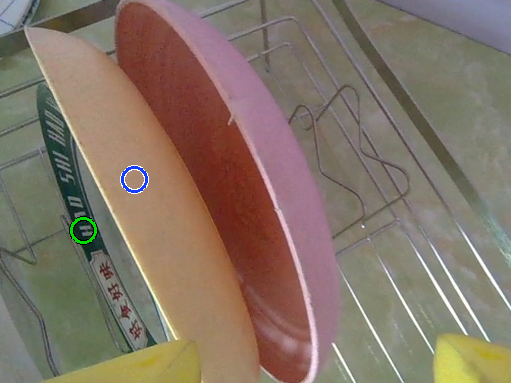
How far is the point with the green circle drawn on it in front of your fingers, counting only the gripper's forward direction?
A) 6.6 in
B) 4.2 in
A)
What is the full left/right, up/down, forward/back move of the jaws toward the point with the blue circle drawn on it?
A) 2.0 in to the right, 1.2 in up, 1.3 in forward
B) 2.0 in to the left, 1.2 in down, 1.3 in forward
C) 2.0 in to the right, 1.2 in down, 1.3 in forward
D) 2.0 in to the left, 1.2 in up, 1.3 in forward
D)
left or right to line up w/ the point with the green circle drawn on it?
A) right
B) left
B)
